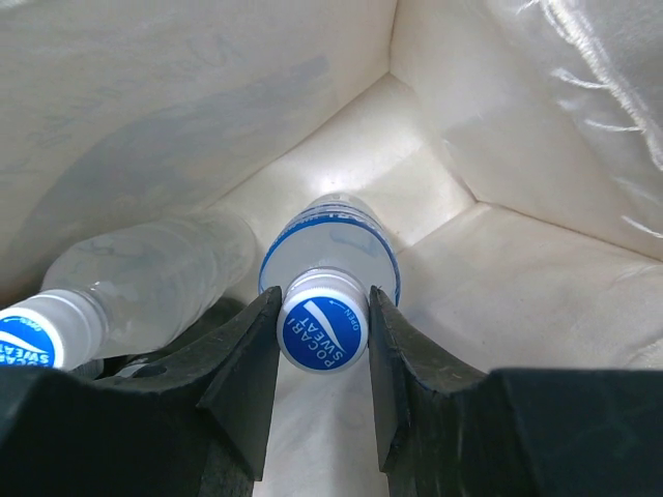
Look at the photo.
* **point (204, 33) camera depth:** 12.6cm
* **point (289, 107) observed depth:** 21.8cm
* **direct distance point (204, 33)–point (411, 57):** 13.7cm
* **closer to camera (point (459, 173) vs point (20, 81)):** point (20, 81)
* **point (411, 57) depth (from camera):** 22.7cm
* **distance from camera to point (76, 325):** 14.3cm
